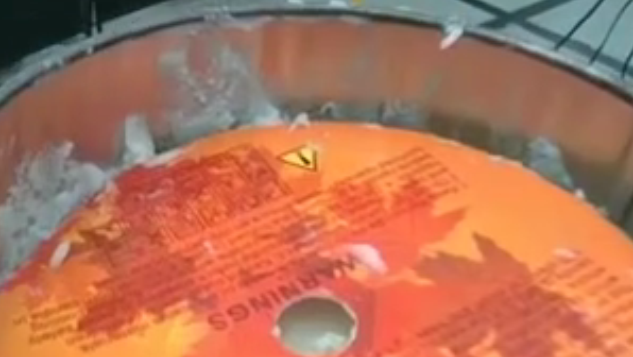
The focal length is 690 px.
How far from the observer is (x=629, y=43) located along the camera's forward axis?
8.406 ft

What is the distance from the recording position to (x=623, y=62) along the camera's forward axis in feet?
8.04

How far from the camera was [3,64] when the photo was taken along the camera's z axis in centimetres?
197.3

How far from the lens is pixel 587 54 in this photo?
97.48 inches
